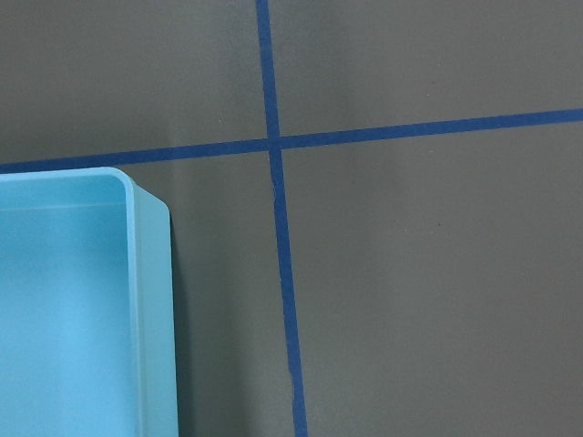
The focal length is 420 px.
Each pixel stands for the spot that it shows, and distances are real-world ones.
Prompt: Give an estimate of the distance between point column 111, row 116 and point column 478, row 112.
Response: 0.306 m

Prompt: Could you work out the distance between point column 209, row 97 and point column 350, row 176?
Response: 0.134 m

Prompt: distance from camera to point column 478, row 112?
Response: 0.350 m

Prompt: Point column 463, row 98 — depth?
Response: 0.351 m

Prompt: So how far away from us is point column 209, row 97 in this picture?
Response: 0.350 m

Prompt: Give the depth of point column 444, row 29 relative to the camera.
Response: 0.354 m

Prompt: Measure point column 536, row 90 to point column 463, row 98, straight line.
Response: 0.062 m

